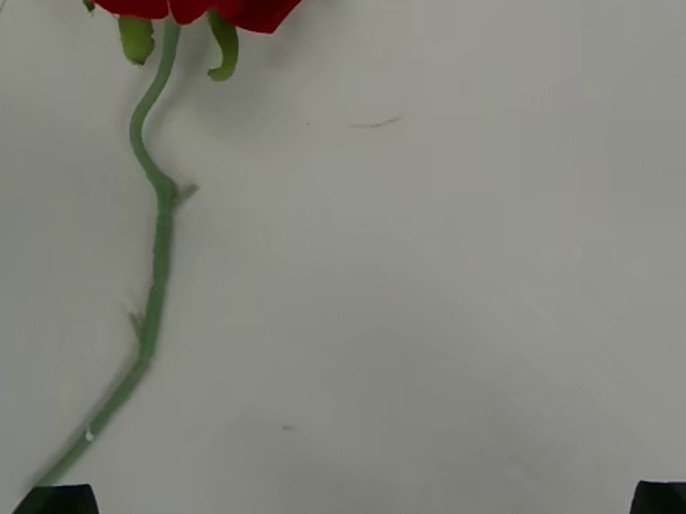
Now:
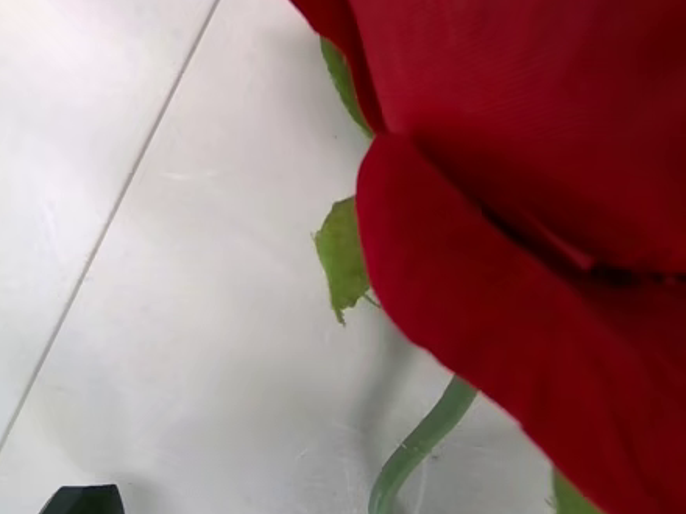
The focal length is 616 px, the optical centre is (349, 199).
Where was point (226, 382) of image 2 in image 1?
[66, 72]
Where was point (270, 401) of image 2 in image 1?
[87, 83]
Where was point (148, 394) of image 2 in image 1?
[29, 77]
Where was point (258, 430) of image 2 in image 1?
[81, 98]
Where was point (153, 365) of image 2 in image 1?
[31, 62]
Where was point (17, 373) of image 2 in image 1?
out of view
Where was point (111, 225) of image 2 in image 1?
out of view
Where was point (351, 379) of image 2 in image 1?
[125, 72]
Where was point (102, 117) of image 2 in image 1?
out of view
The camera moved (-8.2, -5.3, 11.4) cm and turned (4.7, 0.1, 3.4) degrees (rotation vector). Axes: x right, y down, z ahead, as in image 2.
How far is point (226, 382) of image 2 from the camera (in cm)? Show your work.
Match in image 1: (66, 72)
Lens distortion: small
Without the rotation = (66, 72) rotated by (-4.7, -0.1, -3.4) degrees = (63, 141)
Parallax in y = 141 - 382 = -241 px
Pixels from centre = 141 - 199 = -58 px
Depth = (focal length * move down - pixels from centre * move ahead) / parallax = (616 * (-5.3) - (-58) * 11.4) / (-241) = (-3264.8 - (-661.2)) / (-241) = -2603.6 / (-241) = 10.8 cm
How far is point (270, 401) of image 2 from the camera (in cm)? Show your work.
Match in image 1: (87, 83)
Lens distortion: small
Without the rotation = (87, 83) rotated by (-4.7, -0.1, -3.4) degrees = (84, 150)
Parallax in y = 150 - 401 = -251 px
Pixels from centre = 150 - 199 = -49 px
Depth = (focal length * move down - pixels from centre * move ahead) / parallax = (616 * (-5.3) - (-49) * 11.4) / (-251) = (-3264.8 - (-558.6)) / (-251) = -2706.2 / (-251) = 10.8 cm
